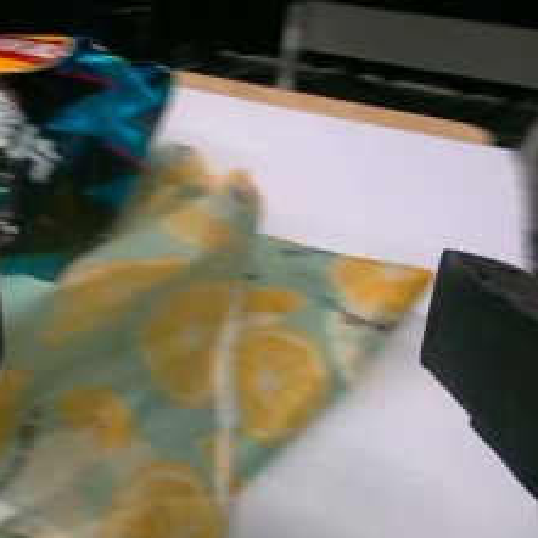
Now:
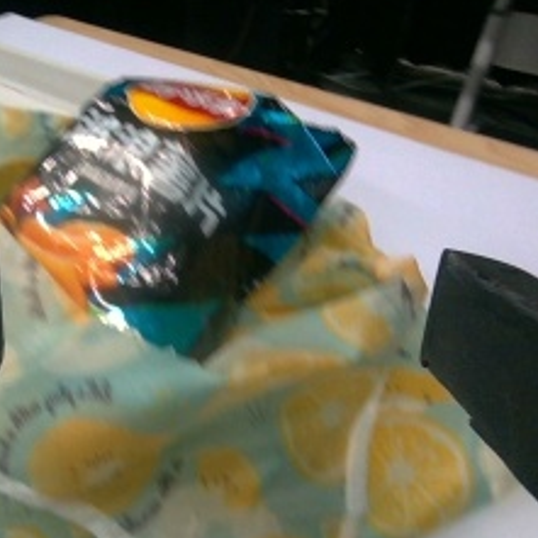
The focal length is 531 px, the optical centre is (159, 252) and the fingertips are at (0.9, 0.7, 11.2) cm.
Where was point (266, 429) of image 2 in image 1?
[126, 360]
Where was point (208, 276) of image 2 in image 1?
[49, 228]
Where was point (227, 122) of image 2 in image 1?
[45, 64]
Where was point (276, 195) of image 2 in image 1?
[107, 139]
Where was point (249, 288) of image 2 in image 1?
[96, 241]
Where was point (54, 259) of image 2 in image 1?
out of view
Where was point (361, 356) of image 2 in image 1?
[204, 256]
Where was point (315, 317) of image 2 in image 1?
[153, 228]
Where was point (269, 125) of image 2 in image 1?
[89, 65]
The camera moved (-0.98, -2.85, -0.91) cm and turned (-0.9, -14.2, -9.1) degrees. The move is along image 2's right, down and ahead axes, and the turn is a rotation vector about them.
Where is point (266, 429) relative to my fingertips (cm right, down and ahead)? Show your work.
In image 1: (126, 360)
Lens distortion: small
With the camera's turn undone = (126, 360) rotated by (0.9, 14.2, 9.1) degrees = (242, 356)
Disparity in y = 356 - 429 = -73 px
Pixels from centre = 356 - 252 = 104 px
Depth = (focal length * move down - pixels from centre * move ahead) / disparity = (531 * (-2.85) - 104 * (-0.91)) / (-73) = (-1513.35 - (-94.64)) / (-73) = -1418.71 / (-73) = 19.4 cm
Right of the camera = (x - centre x) * depth / focal length = (266 - 159) * 19.4 / 531 = 3.9 cm
Down from the camera = (y - centre y) * depth / focal length = (429 - 252) * 19.4 / 531 = 6.5 cm
From the fingertips = (right, down, depth) - fingertips = (3.9, 6.5, 19.4) - (0.9, 0.7, 11.2) = (3.0, 5.8, 8.2) cm
Between the fingers? no
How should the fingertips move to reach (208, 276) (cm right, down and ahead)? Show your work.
In image 1: (49, 228)
Lens distortion: small
With the camera's turn undone = (49, 228) rotated by (0.9, 14.2, 9.1) degrees = (187, 214)
Disparity in y = 214 - 276 = -62 px
Pixels from centre = 214 - 252 = -38 px
Depth = (focal length * move down - pixels from centre * move ahead) / disparity = (531 * (-2.85) - (-38) * (-0.91)) / (-62) = (-1513.35 - 34.58) / (-62) = -1547.93 / (-62) = 25.0 cm
Right of the camera = (x - centre x) * depth / focal length = (208 - 159) * 25.0 / 531 = 2.3 cm
Down from the camera = (y - centre y) * depth / focal length = (276 - 252) * 25.0 / 531 = 1.1 cm
From the fingertips = (right, down, depth) - fingertips = (2.3, 1.1, 25.0) - (0.9, 0.7, 11.2) = (1.4, 0.4, 13.8) cm
Between the fingers? no
